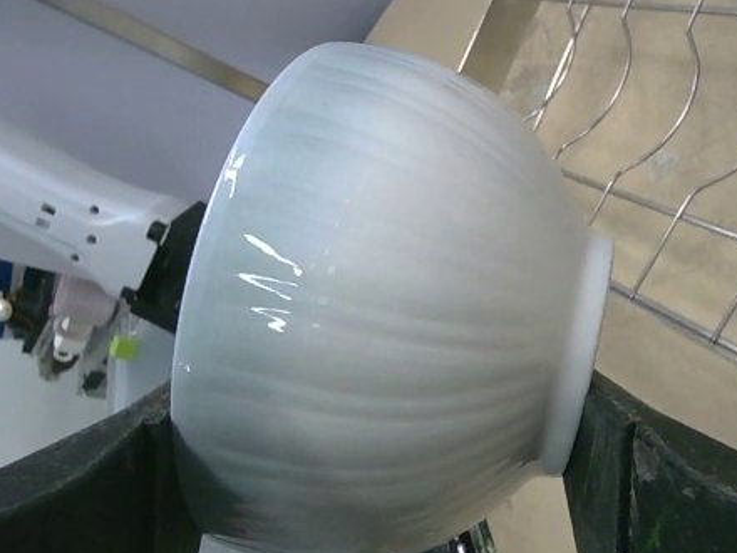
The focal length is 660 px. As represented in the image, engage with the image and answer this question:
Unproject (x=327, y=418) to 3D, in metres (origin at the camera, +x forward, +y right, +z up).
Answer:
(0.103, -0.006, -0.022)

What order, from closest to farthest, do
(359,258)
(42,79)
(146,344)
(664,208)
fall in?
(359,258) → (664,208) → (42,79) → (146,344)

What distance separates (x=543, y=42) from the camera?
404mm

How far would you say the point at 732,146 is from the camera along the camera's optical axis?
283mm

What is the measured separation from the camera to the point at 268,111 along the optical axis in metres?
0.108

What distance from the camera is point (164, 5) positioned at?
1.956 ft

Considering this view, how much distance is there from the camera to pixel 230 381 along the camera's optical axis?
0.340 feet

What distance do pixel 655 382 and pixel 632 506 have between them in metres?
0.212

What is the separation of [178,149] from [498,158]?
2.205 ft

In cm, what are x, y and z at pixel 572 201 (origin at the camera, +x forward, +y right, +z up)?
(12.3, 3.9, 1.4)

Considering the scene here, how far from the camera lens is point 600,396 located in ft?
0.362

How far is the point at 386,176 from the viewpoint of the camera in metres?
0.104

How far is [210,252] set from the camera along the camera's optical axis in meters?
0.103

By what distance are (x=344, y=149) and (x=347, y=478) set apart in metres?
0.052

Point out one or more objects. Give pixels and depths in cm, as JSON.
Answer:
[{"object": "white bowl", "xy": [371, 302], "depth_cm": 10.1}]

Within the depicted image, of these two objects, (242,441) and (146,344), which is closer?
(242,441)

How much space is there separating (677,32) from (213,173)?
1.825 feet

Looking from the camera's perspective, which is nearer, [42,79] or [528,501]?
[528,501]
